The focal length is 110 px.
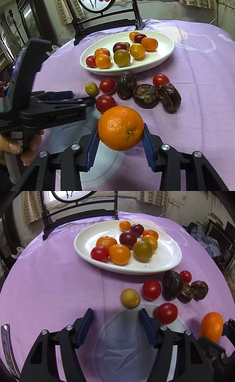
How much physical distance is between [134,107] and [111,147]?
0.092 m

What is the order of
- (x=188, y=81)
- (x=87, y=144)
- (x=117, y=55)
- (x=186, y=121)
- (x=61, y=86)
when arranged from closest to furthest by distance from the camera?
(x=87, y=144)
(x=186, y=121)
(x=188, y=81)
(x=117, y=55)
(x=61, y=86)

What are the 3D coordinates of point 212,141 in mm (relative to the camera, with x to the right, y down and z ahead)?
(127, 62, 100)

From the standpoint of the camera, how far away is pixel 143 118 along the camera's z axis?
15.9 cm

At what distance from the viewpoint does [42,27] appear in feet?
3.547

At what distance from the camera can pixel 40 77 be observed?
0.380m

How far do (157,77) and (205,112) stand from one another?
0.327 feet

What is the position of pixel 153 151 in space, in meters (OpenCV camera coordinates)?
(0.027, 0.041, 0.073)

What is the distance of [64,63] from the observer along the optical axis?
391 millimetres

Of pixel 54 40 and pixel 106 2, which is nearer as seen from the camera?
pixel 106 2

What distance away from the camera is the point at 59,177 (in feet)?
0.398

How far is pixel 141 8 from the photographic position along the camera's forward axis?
2.675 ft

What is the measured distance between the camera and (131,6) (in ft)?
2.704

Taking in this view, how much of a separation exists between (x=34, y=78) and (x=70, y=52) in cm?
41.5

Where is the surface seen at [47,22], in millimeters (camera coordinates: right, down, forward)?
(-1012, -1049, 1128)

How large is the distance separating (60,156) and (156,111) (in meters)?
0.144

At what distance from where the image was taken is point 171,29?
349 millimetres

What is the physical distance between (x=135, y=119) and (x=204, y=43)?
351 mm

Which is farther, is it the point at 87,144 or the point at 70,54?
the point at 70,54

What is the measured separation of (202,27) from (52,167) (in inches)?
24.18

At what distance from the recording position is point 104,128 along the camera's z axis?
98mm

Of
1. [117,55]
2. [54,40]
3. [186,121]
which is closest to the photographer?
[186,121]

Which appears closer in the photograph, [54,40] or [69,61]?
[69,61]
